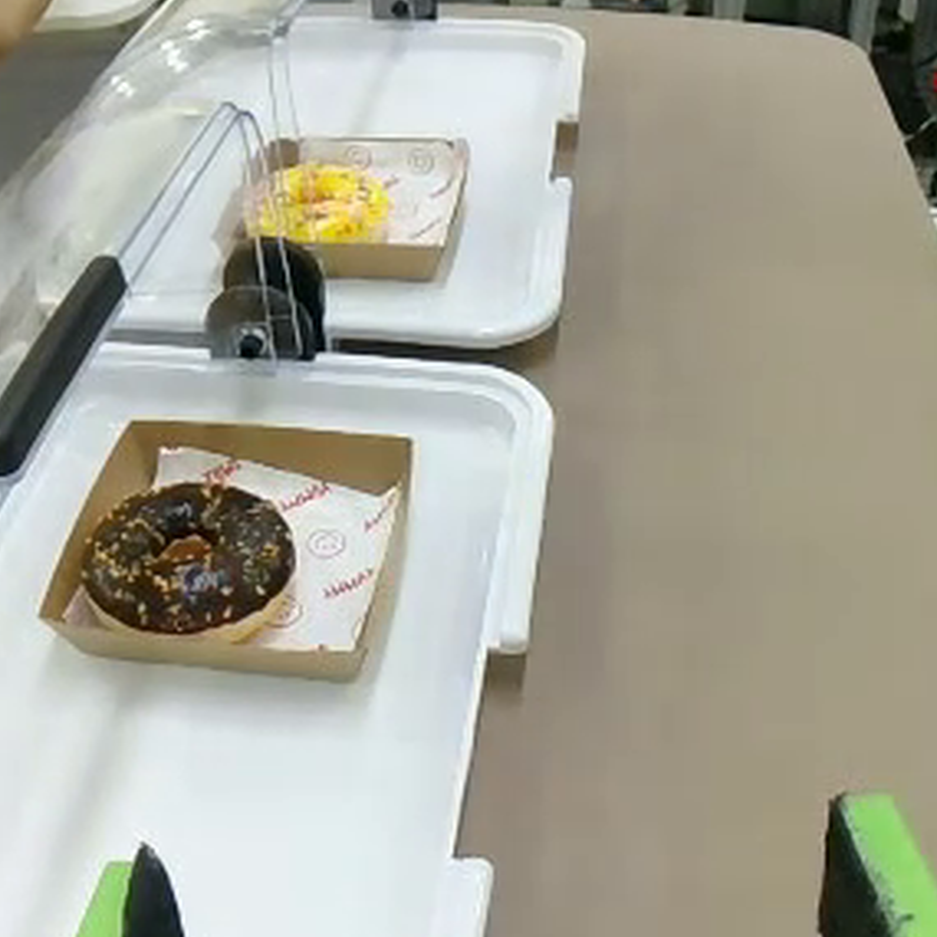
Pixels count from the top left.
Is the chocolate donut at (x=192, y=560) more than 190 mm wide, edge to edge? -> No
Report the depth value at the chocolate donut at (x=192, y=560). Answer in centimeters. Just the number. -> 51.1
